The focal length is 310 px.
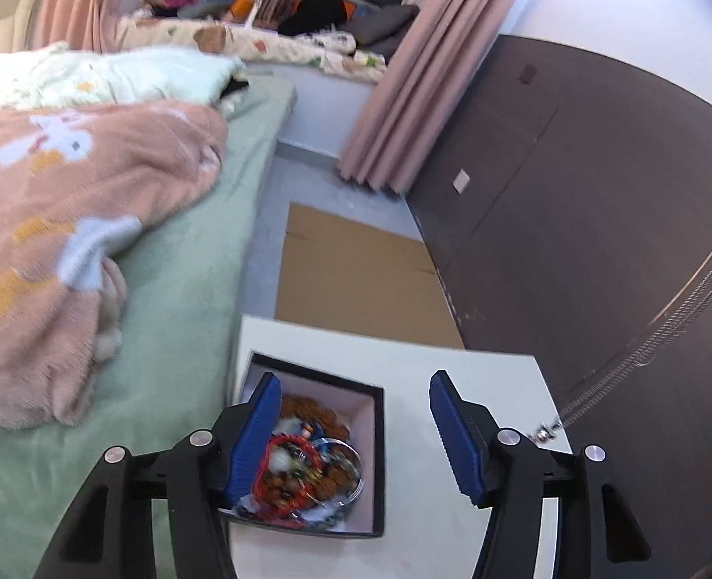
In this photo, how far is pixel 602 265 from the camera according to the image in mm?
658

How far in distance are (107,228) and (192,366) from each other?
0.153m

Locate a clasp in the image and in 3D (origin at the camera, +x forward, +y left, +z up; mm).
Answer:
(544, 431), at (348, -266, -197)

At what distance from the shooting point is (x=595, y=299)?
66.4cm

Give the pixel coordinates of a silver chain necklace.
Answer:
(659, 334)

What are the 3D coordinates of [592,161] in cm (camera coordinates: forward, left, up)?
(70.5, -73.4, 40.3)

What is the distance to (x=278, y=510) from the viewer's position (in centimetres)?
16.4

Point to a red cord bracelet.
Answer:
[280,468]

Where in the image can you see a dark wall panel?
(608, 201)

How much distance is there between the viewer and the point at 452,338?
1140mm

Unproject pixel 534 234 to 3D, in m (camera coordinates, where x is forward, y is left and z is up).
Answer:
(0.915, -0.595, 0.186)

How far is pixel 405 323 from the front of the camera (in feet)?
3.582

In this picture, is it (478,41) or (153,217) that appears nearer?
(153,217)

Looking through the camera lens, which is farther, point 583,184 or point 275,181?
point 275,181

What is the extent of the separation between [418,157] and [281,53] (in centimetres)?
92.7

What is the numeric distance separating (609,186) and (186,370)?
1040mm

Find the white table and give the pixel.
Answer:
[455,379]

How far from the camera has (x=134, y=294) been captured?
0.845 feet

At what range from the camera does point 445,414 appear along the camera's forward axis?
9.5 centimetres

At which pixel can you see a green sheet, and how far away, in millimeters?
(186, 278), 303 millimeters

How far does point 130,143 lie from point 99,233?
18.0cm

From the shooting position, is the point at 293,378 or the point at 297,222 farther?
the point at 297,222

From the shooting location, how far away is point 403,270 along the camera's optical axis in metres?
1.306
